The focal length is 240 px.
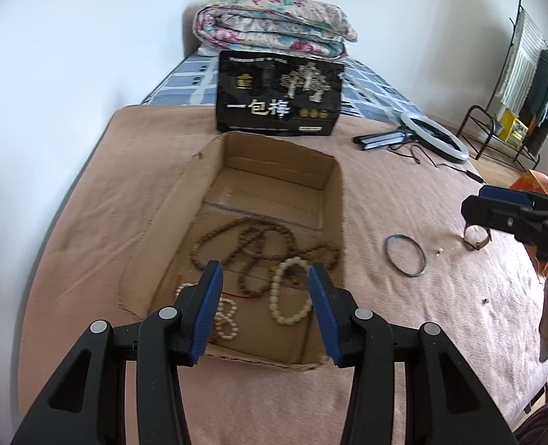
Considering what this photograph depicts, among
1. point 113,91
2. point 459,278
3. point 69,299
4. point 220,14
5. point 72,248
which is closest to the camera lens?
point 69,299

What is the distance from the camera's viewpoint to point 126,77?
0.409 m

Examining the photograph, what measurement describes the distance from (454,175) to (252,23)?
0.944m

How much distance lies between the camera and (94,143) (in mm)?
341

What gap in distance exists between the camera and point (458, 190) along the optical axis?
0.424m

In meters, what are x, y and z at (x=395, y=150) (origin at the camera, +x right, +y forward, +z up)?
(0.278, 0.476, 0.157)

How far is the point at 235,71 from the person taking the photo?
334 millimetres

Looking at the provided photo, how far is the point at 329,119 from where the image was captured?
426 mm

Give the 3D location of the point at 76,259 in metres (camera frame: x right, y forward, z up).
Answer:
(-0.235, 0.214, -0.050)

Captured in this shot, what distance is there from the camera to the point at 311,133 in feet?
1.458

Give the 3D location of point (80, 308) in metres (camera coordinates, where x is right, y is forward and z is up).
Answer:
(-0.206, 0.183, -0.098)

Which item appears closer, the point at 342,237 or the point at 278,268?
the point at 342,237

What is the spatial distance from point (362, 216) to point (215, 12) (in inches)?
38.06

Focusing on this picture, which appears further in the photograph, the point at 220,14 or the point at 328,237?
the point at 220,14

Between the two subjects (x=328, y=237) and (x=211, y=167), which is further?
(x=211, y=167)

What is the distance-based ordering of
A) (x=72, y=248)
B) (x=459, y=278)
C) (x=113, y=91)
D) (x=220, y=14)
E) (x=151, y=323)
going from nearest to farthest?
1. (x=151, y=323)
2. (x=72, y=248)
3. (x=459, y=278)
4. (x=113, y=91)
5. (x=220, y=14)

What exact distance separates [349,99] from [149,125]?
599 millimetres

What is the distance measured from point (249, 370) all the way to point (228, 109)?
0.377 meters

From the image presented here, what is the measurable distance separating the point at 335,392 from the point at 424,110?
2.174 m

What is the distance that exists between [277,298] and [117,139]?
0.395 metres

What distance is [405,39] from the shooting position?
44.35 inches

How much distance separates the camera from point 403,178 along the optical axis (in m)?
0.410

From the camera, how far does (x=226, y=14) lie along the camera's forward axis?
0.689 metres
